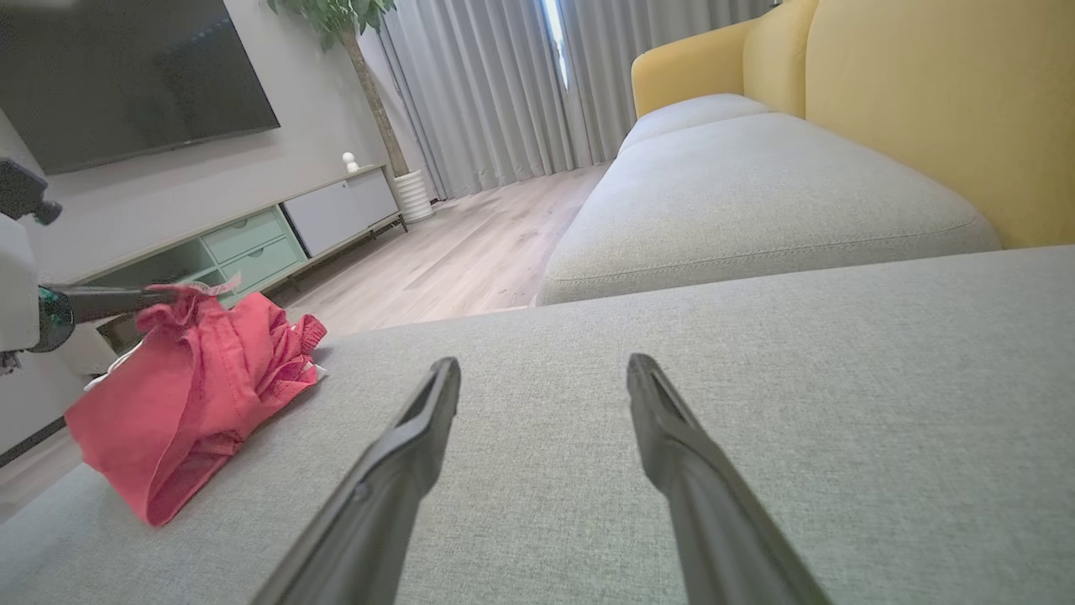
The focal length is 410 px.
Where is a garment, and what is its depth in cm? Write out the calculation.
Location: (193, 396)
Edge pixels: (93, 467), (270, 301)
Size in the image = √((270 - 93)² + (467 - 301)²) = 243 px
Real size ≈ 18.4 cm
Depth = focal length × real size / size in the image = 410 × 18.4 / 243 = 31.0 cm
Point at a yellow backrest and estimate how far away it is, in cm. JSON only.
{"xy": [940, 100], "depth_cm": 54.2}
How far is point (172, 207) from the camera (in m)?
1.953
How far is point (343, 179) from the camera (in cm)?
249.7
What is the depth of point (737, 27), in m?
2.143
